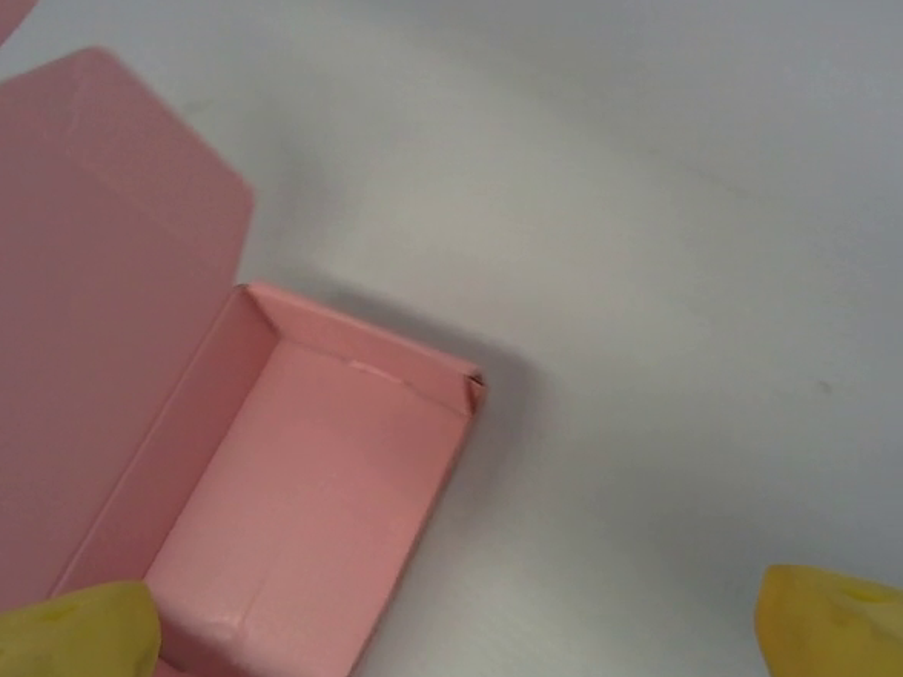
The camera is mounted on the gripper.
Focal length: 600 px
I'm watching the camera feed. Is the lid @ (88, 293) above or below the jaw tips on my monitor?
The lid @ (88, 293) appears above the jaw tips in the image.
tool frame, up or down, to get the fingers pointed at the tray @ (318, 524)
It's down.
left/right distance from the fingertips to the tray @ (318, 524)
About 0.052 m to the left, I think.
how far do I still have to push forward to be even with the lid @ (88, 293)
0.111 m ahead.
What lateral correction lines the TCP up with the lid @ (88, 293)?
That's 0.114 m to the left.
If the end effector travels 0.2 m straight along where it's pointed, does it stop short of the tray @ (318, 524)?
no
